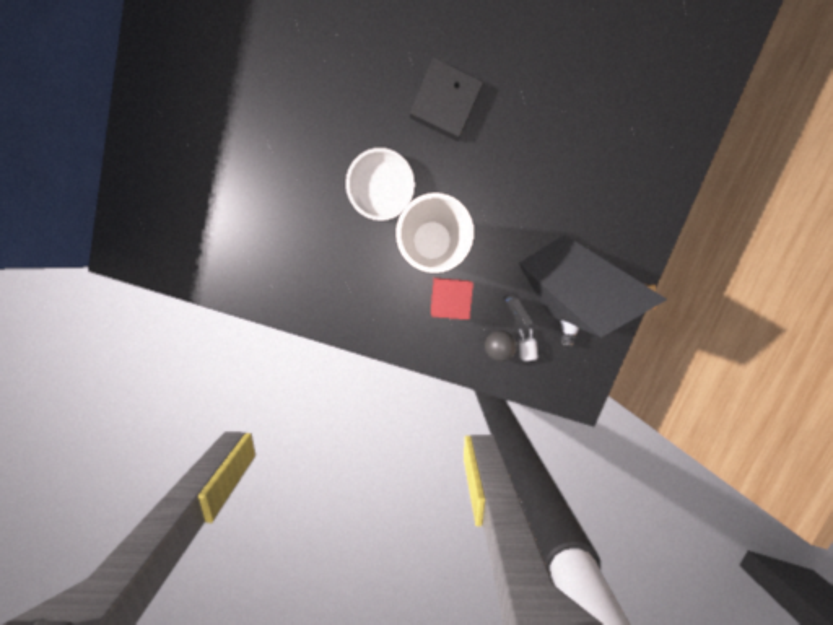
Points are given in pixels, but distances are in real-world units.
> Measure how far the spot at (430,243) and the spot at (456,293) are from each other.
Roughly 85 mm.
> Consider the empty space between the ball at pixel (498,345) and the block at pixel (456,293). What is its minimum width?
Roughly 43 mm.
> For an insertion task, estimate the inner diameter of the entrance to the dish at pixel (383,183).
Roughly 81 mm.
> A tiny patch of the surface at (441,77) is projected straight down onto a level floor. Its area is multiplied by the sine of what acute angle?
Roughly 90°.
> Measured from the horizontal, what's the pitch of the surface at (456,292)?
Roughly 0°.
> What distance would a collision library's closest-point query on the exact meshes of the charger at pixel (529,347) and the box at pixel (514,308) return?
Roughly 14 mm.
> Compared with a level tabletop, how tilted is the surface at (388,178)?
Roughly 0°.
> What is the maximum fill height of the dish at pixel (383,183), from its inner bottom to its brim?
Roughly 20 mm.
